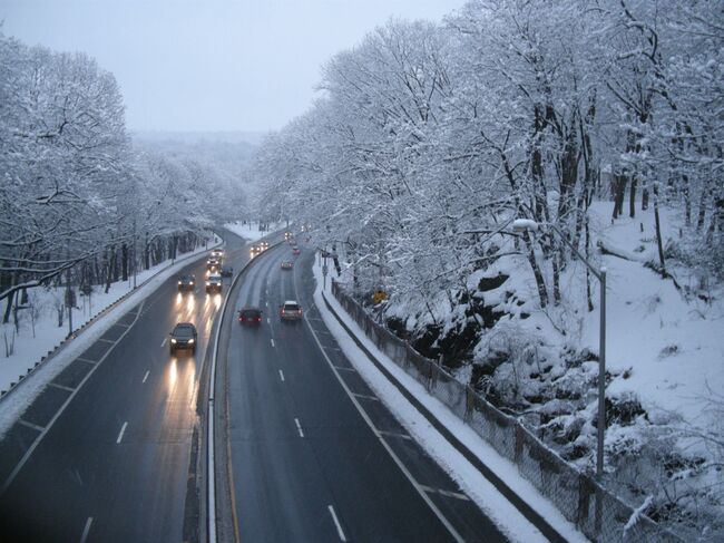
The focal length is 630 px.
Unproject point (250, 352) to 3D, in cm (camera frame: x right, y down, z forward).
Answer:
(-572, 416, 3209)

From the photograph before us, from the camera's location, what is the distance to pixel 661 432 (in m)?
15.4

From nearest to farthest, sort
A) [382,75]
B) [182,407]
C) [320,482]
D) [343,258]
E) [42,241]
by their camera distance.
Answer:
[320,482]
[182,407]
[42,241]
[382,75]
[343,258]

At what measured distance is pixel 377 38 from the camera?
40.7m

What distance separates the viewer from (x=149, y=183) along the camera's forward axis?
232ft

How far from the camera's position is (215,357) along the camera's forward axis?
29.9 m

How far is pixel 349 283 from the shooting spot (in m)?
48.1

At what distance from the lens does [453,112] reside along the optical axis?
24.3 m

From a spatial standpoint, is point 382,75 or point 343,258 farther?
point 343,258

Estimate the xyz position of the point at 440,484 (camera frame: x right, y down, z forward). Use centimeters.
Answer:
(205, 555, 1636)

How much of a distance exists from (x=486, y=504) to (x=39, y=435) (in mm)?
13596

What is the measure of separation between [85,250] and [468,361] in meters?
26.2

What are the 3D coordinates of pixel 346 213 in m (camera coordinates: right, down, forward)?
(-0.96, -3.69, 40.03)

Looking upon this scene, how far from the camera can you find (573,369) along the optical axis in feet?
68.9

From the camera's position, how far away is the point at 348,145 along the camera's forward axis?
131ft

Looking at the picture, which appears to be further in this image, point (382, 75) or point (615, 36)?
point (382, 75)

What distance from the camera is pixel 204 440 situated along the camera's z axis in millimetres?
18969

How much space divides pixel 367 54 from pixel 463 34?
15.1 meters

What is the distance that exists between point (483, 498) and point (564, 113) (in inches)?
615

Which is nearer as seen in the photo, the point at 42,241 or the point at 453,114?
the point at 453,114

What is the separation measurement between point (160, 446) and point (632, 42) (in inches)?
887

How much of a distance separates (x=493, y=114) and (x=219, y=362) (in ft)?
54.3

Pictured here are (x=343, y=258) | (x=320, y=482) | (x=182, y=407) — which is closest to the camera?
(x=320, y=482)
